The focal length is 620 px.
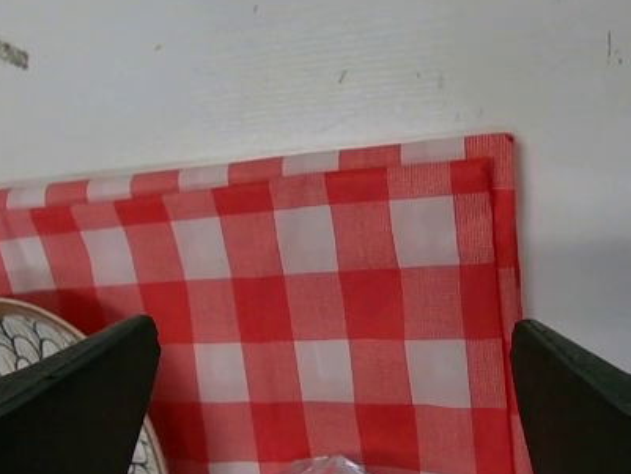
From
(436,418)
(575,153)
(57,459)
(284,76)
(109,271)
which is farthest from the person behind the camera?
(109,271)

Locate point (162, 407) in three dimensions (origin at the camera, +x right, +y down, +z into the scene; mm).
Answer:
(-81, 91, 333)

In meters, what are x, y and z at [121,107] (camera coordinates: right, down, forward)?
(-0.103, -0.069, 0.339)

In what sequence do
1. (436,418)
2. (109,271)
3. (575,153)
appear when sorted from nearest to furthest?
(575,153) → (436,418) → (109,271)

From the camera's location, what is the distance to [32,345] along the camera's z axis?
0.36 m

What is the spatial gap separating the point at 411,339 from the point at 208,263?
108mm

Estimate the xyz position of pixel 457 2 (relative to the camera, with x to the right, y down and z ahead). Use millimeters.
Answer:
(62, -102, 267)

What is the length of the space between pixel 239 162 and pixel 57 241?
0.12m

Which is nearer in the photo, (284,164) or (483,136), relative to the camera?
(483,136)

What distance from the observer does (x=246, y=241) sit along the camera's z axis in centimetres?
30.2

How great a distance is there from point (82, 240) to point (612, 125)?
0.27m

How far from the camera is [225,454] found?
0.32m

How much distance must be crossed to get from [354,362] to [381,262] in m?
0.05

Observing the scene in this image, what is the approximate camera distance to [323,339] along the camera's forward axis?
0.29 metres

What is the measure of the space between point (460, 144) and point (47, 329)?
236 millimetres

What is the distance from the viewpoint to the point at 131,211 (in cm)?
32.1

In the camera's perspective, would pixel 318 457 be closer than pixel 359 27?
No

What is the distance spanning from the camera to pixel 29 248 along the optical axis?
0.35 m

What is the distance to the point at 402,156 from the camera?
27.1cm

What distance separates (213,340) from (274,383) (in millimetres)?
39

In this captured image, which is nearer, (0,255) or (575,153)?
(575,153)

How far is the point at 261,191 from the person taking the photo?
29.3cm

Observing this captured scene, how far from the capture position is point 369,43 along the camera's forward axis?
28.3 cm
